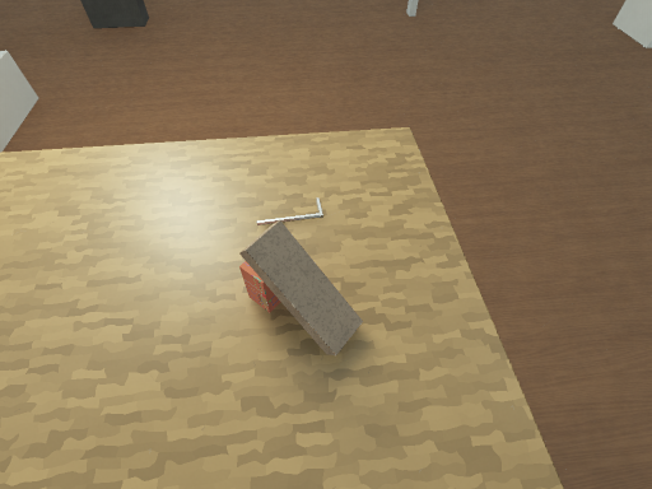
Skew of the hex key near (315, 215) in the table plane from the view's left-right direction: 10 deg
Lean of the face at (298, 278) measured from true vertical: 52 deg
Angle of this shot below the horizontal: 52 deg
